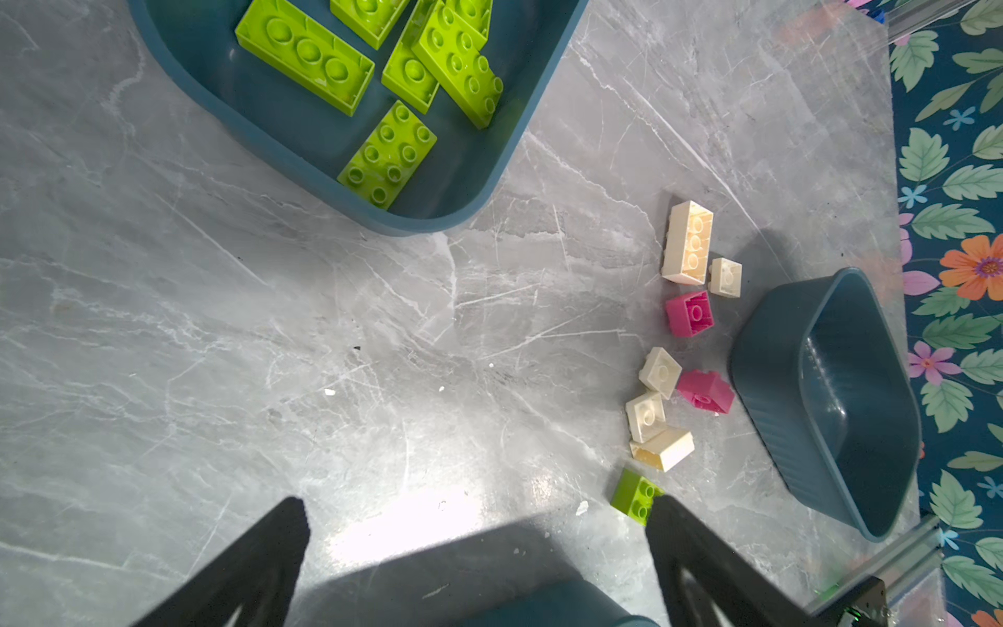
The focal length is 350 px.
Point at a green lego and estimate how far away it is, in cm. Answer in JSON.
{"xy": [377, 173], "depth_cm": 21.1}
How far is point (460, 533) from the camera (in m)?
0.240
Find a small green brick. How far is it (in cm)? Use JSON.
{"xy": [635, 495], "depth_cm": 28.0}
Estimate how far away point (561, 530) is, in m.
0.273
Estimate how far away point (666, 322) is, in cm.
32.4
